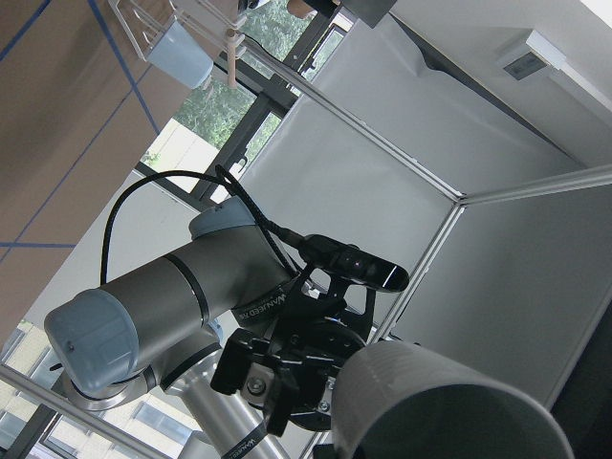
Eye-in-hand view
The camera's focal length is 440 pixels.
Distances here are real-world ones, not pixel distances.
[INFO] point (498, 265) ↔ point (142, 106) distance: 2.511 meters
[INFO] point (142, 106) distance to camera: 1.037 meters
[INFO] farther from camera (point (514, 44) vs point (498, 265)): Point (498, 265)
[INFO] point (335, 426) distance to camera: 0.186 meters
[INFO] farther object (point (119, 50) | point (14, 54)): Point (119, 50)
